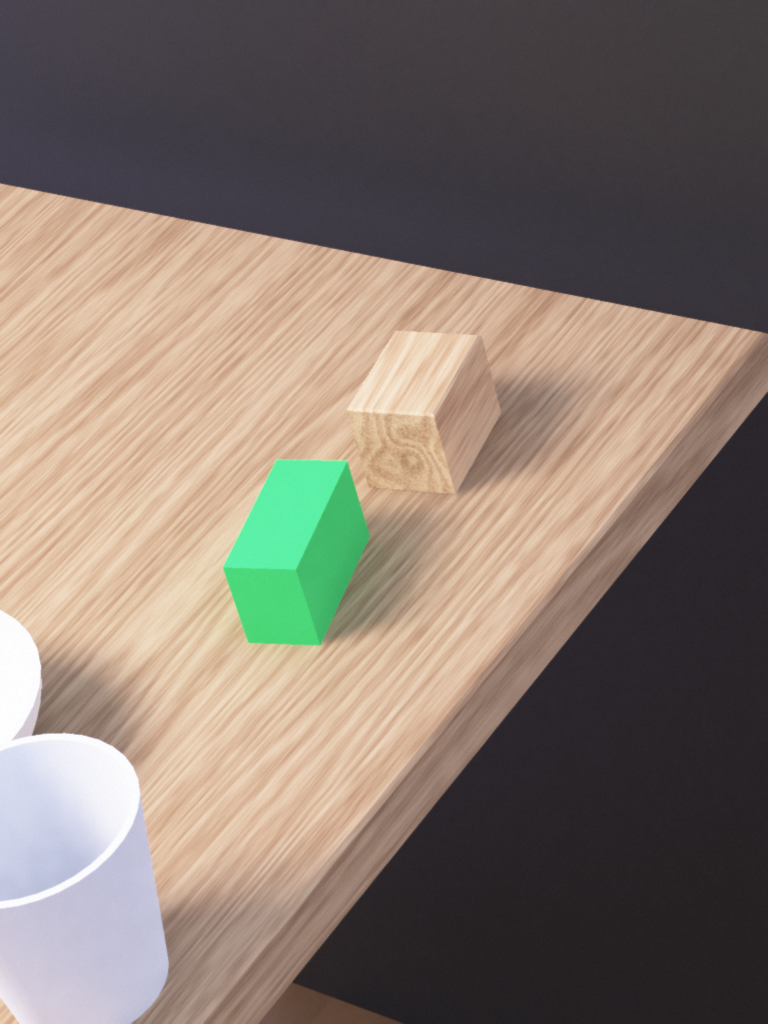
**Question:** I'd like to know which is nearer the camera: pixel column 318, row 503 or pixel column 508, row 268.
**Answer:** pixel column 318, row 503

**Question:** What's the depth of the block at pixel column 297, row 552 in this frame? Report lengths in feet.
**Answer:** 4.1 ft

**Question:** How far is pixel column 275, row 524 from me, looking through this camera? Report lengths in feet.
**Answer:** 4.1 ft

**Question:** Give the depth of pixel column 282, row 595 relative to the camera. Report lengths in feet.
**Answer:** 4.1 ft

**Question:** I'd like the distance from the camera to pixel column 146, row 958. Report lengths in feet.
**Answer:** 3.6 ft

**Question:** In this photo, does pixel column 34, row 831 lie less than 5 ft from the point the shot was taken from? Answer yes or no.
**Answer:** yes

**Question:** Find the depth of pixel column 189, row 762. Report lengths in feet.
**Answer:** 4.0 ft

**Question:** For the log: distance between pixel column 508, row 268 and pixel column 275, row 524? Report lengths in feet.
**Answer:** 1.0 ft

